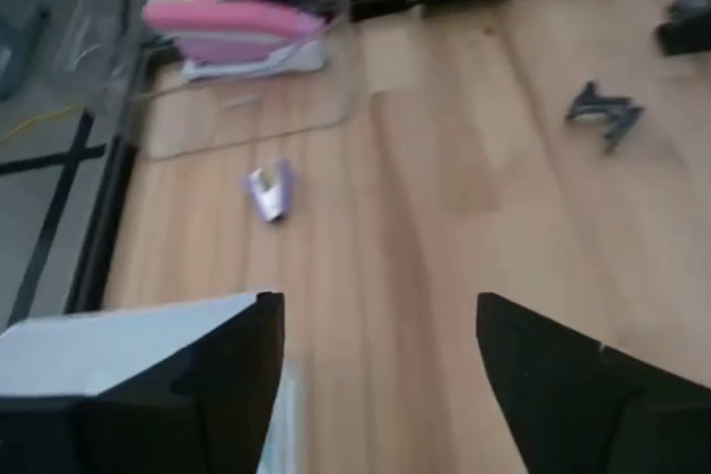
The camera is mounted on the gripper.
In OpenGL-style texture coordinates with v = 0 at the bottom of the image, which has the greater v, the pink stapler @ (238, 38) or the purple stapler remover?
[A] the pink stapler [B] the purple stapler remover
A
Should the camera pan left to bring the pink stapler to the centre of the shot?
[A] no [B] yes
B
